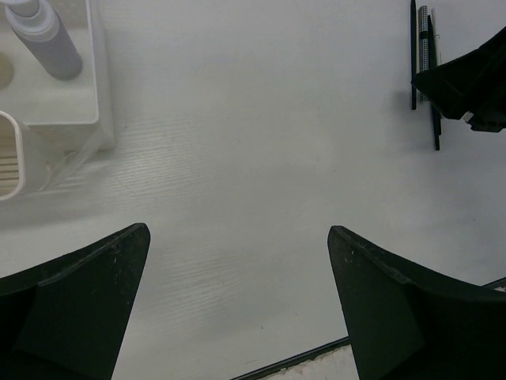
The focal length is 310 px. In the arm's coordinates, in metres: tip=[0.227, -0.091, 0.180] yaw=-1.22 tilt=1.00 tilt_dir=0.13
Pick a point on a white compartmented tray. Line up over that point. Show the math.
White compartmented tray: at (66, 110)
Where the gripper would land: (190, 224)
Error right in the image ≈ -0.114 m
Error up in the image ≈ 0.101 m
Image right, in the arm's axes = (cos(yaw), sin(yaw)) = (cos(-1.22), sin(-1.22)) = (0.344, -0.939)
Image up, in the arm's axes = (-sin(yaw), cos(yaw)) = (0.939, 0.344)
Move = error right * image right + error up * image up = -0.114 * (0.344, -0.939) + 0.101 * (0.939, 0.344) = (0.056, 0.142) m
New position = tip + move = (0.227, -0.091) + (0.056, 0.142) = (0.283, 0.051) m
Length of the move = sqrt(0.056^2 + 0.142^2) = 0.153 m
Lined up before moving (within 0.02 m)? 0.153 >= 0.02, so no
